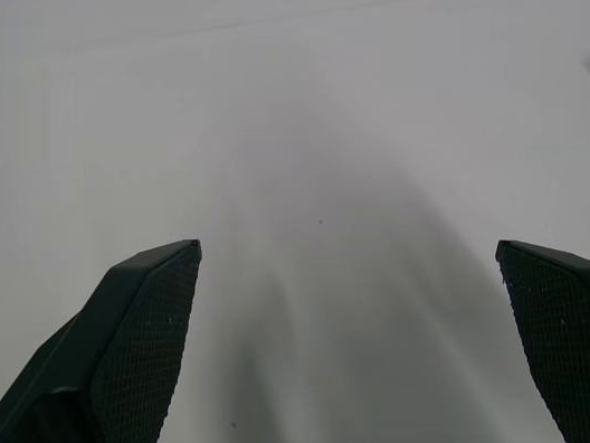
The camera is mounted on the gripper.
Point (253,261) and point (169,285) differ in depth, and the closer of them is point (169,285).
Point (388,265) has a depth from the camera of 16.1 centimetres.
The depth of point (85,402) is 5.7 centimetres.
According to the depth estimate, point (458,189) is 17.8 centimetres from the camera.
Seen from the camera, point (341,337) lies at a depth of 14.7 centimetres.
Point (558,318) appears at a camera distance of 7.7 centimetres.
